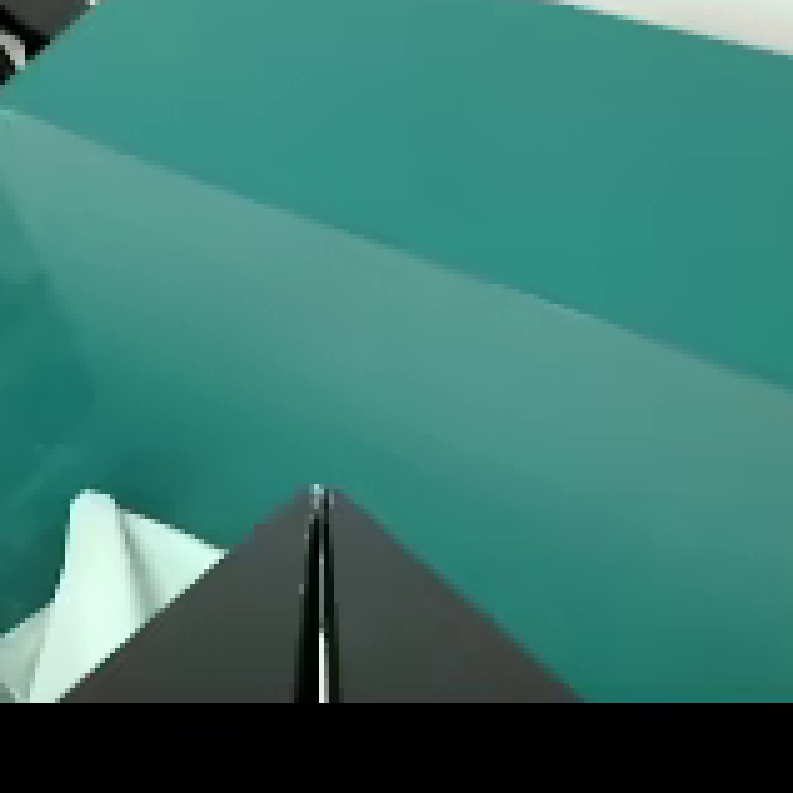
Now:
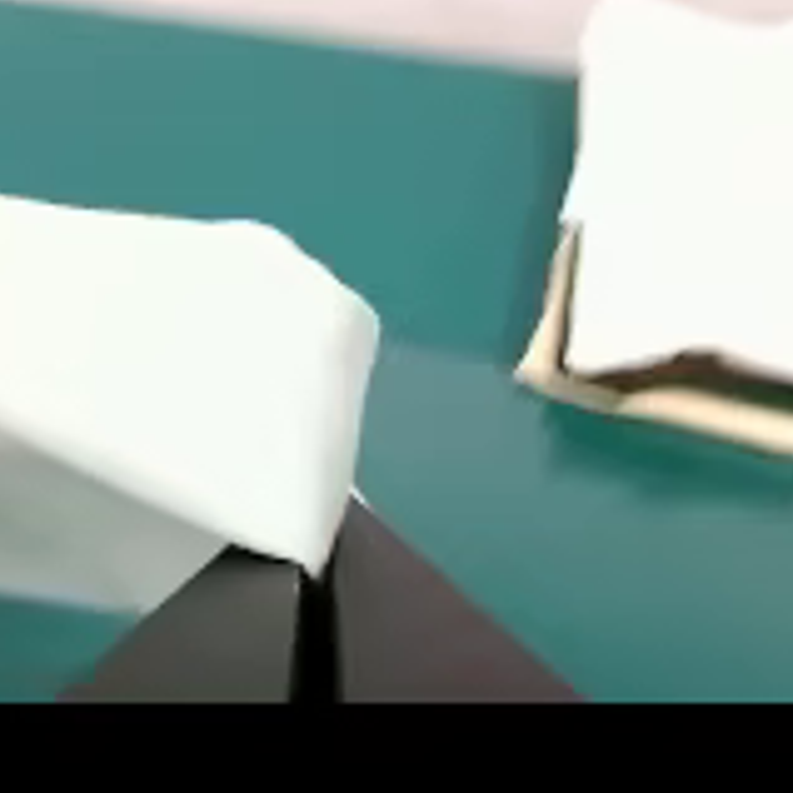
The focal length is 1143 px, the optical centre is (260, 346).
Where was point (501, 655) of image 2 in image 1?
on the gripper
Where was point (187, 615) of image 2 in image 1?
on the gripper
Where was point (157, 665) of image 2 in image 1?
on the gripper
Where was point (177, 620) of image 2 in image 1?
on the gripper
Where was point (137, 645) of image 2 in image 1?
on the gripper
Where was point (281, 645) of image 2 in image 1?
on the gripper
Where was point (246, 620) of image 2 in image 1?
on the gripper
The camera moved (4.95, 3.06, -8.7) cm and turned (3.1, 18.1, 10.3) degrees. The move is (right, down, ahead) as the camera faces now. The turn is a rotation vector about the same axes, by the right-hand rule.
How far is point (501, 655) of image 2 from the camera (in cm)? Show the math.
Match in image 1: it moves with the camera, so can't triangulate
Estimated depth ~ 11.3 cm
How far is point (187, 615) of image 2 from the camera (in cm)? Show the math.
Match in image 1: it moves with the camera, so can't triangulate
Estimated depth ~ 12.3 cm
